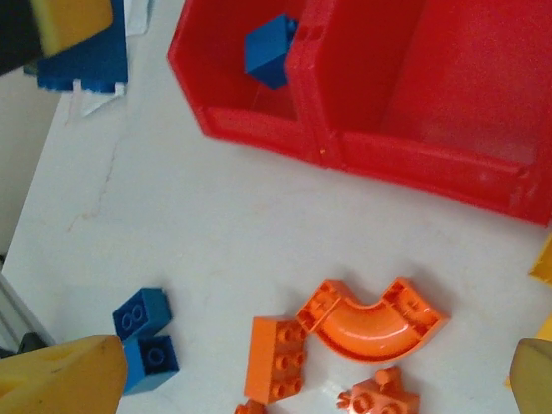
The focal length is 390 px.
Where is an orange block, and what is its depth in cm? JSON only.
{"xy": [276, 350], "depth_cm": 23.2}
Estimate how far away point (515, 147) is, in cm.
20.1
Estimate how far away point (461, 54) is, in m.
0.227
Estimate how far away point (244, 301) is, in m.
0.290
